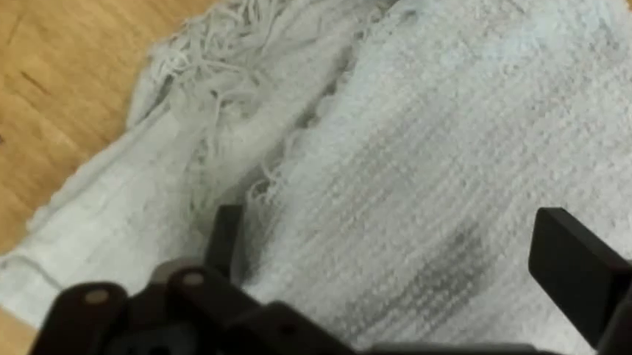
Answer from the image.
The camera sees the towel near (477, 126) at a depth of 6.9 in.
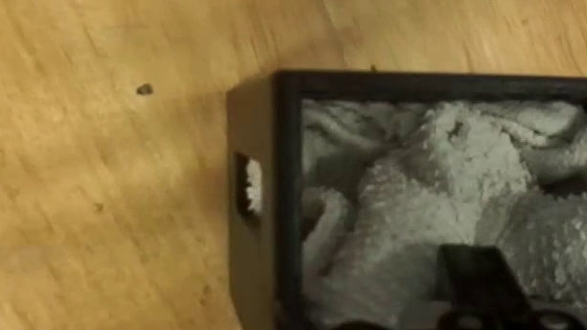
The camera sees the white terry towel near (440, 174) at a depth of 6.6 in.
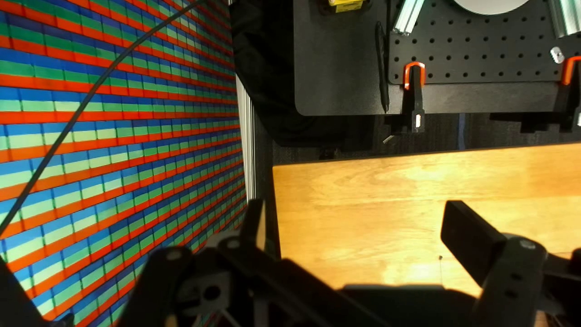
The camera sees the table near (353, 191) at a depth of 17.9 in.
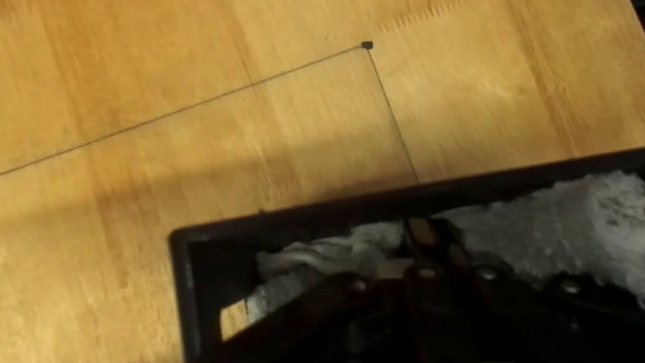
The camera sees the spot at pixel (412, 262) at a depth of 5.4 in.
